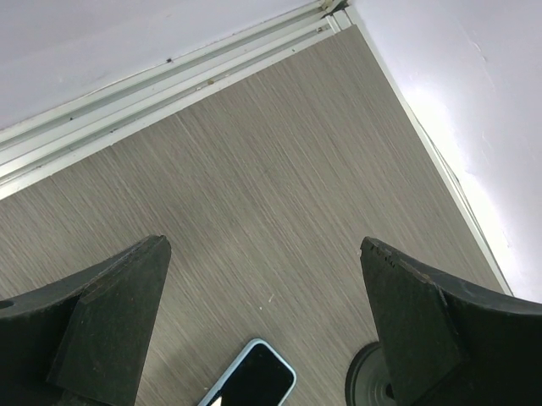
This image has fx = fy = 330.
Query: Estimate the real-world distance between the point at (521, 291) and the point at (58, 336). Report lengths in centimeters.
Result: 76.5 cm
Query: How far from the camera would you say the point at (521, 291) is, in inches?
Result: 24.4 in
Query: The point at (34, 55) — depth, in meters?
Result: 0.271 m
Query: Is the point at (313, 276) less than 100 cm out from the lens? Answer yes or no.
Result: yes
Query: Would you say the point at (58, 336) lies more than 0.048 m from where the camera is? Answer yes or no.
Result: yes
